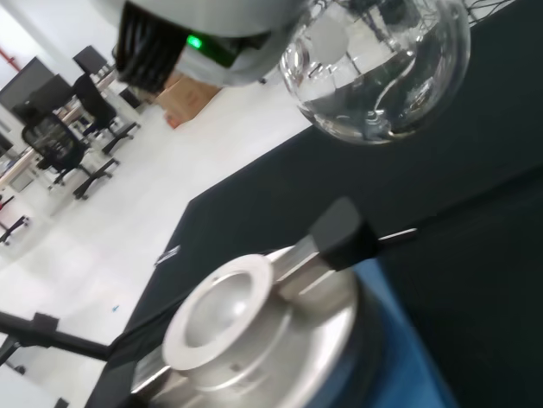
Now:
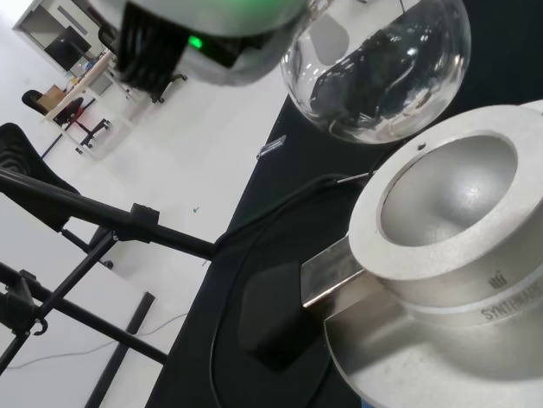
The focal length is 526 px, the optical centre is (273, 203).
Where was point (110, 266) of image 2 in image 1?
[23, 371]
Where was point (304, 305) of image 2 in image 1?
[132, 392]
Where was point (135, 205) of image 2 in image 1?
[36, 313]
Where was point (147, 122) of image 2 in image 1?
[68, 218]
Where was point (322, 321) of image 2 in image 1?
[147, 402]
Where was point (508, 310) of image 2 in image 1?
[245, 385]
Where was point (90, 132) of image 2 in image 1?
[8, 229]
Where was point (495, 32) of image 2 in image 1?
[330, 170]
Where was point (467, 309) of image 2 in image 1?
[223, 386]
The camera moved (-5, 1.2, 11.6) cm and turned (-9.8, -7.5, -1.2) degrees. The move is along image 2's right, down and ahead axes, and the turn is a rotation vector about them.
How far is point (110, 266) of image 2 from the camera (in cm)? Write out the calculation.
In image 1: (23, 371)
Lens distortion: small
Without the rotation = (23, 371) rotated by (9.8, 7.5, 1.2) degrees = (108, 266)
Parallax in x = 108 - 110 = -2 px, too small to triangulate
Estimated depth ≈ 287.1 cm
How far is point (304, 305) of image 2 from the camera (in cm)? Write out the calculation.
In image 1: (132, 392)
Lens distortion: small
Without the rotation = (132, 392) rotated by (9.8, 7.5, 1.2) degrees = (206, 290)
Parallax in x = 206 - 304 = -98 px
Pixels from centre = 206 - 273 = -67 px
Depth = (focal length · move right - pixels from centre · move ahead) / parallax = (526 · (-5) - (-67) · 11.6) / (-98) = (-2630 - (-777.2)) / (-98) = -1852.8 / (-98) = 18.9 cm
